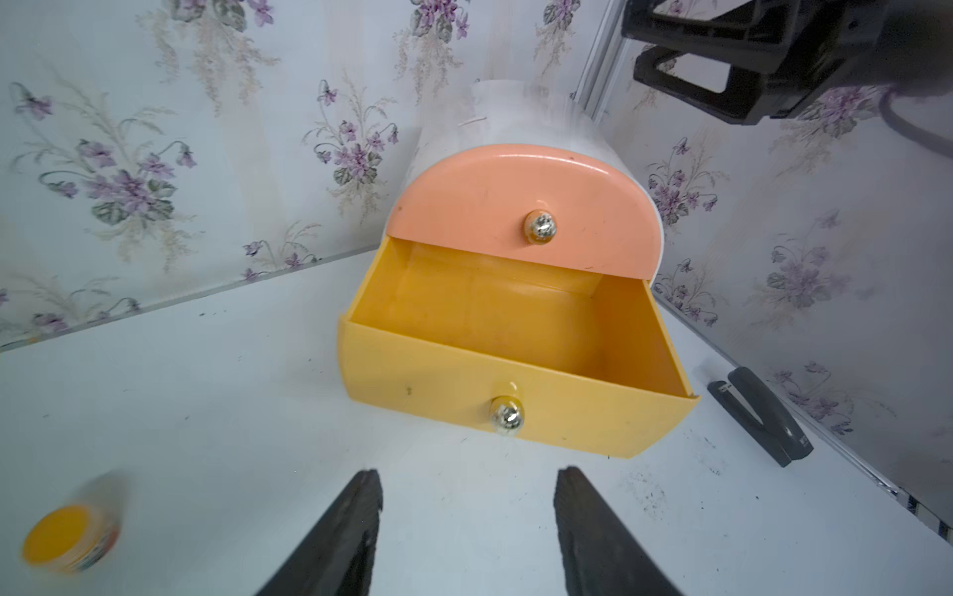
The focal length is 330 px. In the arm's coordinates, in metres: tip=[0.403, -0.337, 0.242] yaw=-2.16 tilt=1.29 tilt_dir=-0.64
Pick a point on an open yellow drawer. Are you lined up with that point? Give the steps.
Open yellow drawer: pixel (438, 393)
Where the gripper would land, going straight down: below the image
Offset right in the image: about -0.005 m
Offset up in the image: about 0.082 m
Image right, in the arm's axes = (cos(yaw), sin(yaw)) = (cos(-2.16), sin(-2.16)) = (-0.556, -0.831)
Image up, in the arm's axes = (-sin(yaw), cos(yaw)) = (0.831, -0.556)
Move = offset right * image right + offset up * image up = -0.005 * (-0.556, -0.831) + 0.082 * (0.831, -0.556) = (0.071, -0.041) m
Target = tip + move = (0.403, -0.337) + (0.071, -0.041) = (0.474, -0.378) m
Length of the move = sqrt(0.071^2 + (-0.041)^2) = 0.082 m
Lined up (within 0.02 m)? 0.082 >= 0.02, so no
